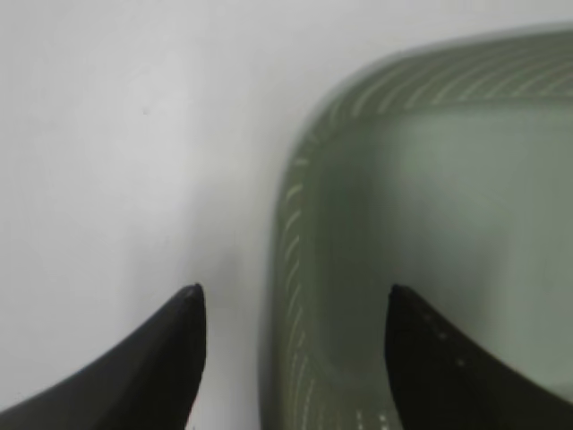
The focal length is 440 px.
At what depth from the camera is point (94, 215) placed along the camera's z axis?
0.636 feet

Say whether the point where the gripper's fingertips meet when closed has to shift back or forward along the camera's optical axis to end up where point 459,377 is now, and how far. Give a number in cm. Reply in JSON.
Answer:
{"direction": "back", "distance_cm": 4.4}

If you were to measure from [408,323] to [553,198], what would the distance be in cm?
15.7

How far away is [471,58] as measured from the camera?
0.666 feet

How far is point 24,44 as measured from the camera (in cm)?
18.3

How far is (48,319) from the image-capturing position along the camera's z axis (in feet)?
0.645

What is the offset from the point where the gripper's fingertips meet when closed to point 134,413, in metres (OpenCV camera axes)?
(-0.026, 0.002, -0.050)

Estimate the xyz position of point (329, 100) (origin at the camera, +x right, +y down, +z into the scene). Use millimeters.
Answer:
(19, -45, 199)

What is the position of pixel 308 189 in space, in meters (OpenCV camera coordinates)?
(0.010, -0.005, 0.204)

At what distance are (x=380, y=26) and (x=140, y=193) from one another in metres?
0.129

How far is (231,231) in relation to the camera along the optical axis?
0.202m

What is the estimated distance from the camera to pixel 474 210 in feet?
0.690

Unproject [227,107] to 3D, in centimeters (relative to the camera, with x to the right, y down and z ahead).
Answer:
(-2.6, -4.1, 19.5)

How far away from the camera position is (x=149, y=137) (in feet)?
0.632

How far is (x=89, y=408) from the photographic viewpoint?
0.066 meters

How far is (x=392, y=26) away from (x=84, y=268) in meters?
0.174

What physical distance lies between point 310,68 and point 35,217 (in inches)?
5.34

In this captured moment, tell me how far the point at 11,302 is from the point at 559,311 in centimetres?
25.9

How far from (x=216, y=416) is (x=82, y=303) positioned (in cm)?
8.2

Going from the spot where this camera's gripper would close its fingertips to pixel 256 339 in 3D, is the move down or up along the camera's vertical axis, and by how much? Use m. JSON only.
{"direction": "down", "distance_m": 0.035}

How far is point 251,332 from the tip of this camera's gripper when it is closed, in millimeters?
96

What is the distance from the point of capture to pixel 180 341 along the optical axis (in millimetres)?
96
